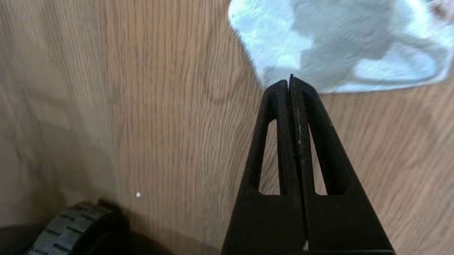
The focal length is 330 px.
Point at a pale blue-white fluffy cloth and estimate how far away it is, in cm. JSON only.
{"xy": [335, 22], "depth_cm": 24.9}
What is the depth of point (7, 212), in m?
0.616
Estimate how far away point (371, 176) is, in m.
0.348
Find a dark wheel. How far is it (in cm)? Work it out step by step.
Location: (75, 249)
Opposite edges: (37, 238), (126, 238)
Size in the image = 126 − 37 = 89 px
Real size ≈ 12.1 cm
Depth = focal length × real size / size in the image = 330 × 12.1 / 89 = 44.9 cm
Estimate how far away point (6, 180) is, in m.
0.568
